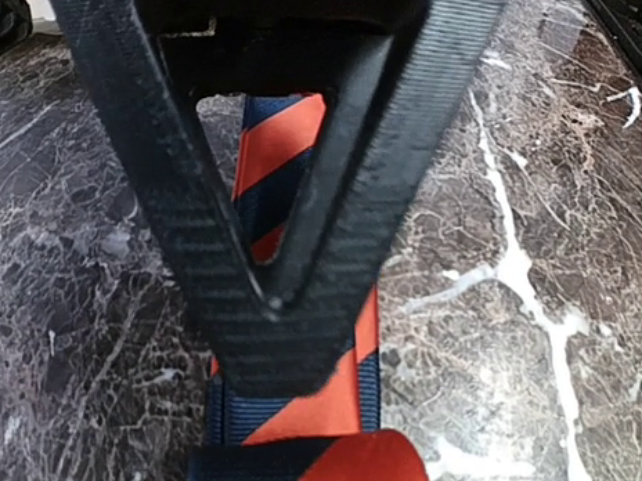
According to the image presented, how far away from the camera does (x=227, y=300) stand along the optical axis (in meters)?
0.066

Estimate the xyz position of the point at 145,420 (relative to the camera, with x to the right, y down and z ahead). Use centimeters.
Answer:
(-4.6, 4.8, 11.3)

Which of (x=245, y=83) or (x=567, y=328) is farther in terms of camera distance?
(x=567, y=328)

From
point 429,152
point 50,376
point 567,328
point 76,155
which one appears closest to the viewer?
point 429,152

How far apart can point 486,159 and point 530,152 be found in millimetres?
24

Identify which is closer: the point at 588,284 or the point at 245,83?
the point at 245,83

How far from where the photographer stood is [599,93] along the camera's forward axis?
22.6cm

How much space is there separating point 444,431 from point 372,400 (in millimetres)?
22

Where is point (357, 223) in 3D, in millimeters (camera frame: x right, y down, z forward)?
(5, -2, 66)

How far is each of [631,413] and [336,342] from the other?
11.4cm

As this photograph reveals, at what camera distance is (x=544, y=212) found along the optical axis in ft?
0.549

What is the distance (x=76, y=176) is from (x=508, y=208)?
0.163 meters

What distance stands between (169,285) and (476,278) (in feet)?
0.317

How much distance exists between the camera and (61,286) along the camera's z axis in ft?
0.445

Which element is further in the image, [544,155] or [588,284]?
[544,155]

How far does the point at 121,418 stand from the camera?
11.3 cm

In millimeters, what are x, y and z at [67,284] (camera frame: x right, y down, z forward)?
(-81, 13, 136)

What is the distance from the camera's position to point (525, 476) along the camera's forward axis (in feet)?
0.361

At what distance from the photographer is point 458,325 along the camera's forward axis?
13.7 centimetres

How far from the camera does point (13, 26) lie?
8.2 centimetres

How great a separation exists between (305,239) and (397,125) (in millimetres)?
21

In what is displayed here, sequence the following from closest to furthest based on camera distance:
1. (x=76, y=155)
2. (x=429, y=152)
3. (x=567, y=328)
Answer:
1. (x=429, y=152)
2. (x=567, y=328)
3. (x=76, y=155)

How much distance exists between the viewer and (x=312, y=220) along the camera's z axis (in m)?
0.068
